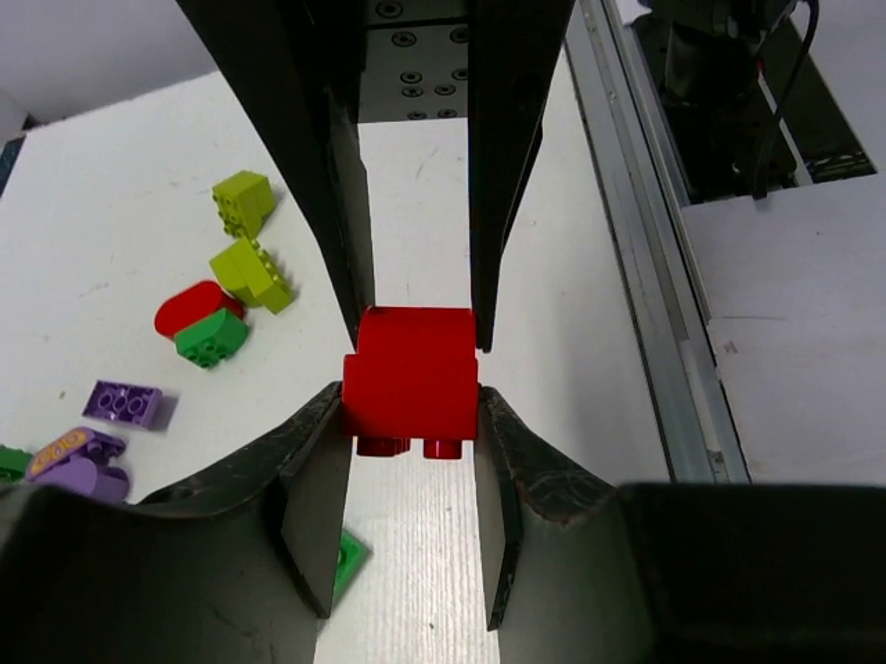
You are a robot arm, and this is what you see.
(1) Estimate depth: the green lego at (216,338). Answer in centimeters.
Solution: 42.4 centimeters
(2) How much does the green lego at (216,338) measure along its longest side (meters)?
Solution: 0.052 meters
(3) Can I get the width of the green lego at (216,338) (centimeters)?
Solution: 3.6 centimeters
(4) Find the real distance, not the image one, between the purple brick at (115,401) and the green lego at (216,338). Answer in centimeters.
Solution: 9.9 centimeters
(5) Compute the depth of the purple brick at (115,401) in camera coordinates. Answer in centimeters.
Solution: 43.0 centimeters
